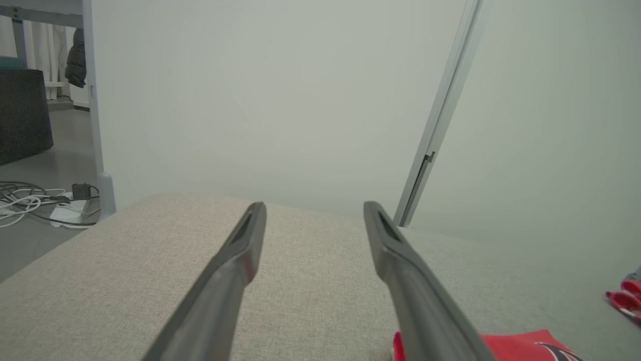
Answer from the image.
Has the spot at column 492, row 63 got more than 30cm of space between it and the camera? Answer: yes
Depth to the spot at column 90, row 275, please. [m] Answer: Roughly 0.256m from the viewpoint.
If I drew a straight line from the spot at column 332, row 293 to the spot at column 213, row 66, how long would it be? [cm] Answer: roughly 61.4cm
